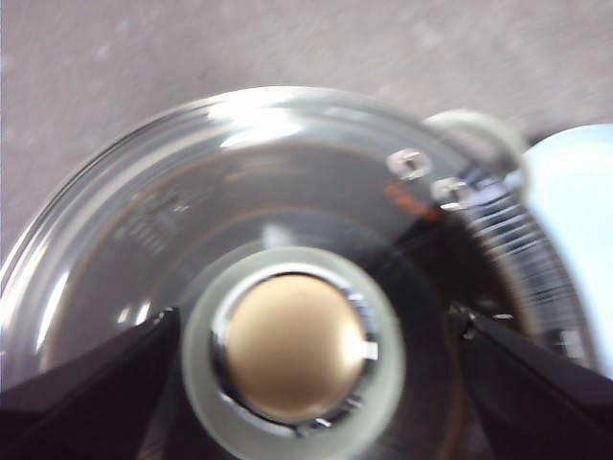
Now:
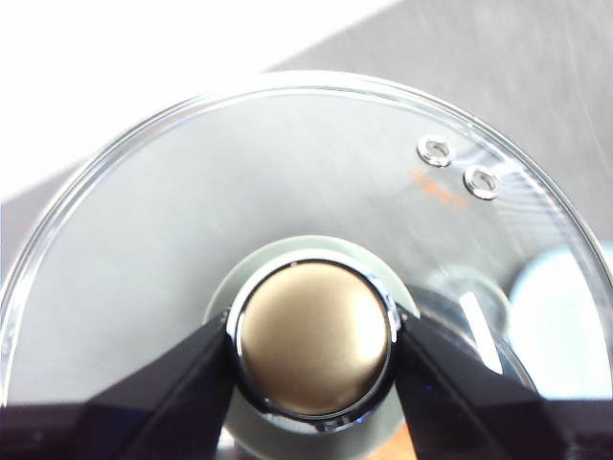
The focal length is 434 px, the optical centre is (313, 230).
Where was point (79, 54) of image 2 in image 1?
out of view
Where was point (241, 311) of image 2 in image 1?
moved
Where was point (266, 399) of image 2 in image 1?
moved
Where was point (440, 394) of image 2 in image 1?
on the gripper
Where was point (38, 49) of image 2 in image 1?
out of view
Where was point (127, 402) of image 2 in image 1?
on the gripper
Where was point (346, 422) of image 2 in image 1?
moved
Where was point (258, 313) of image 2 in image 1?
moved
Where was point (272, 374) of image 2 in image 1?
moved
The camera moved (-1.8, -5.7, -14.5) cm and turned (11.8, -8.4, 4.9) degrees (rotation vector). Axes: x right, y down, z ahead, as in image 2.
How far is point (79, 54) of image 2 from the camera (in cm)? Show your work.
Match in image 1: out of view, so can't triangulate
Depth ≈ 55.1 cm
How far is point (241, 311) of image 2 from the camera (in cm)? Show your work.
Match in image 1: it moved, so can't triangulate
Depth ≈ 10.7 cm
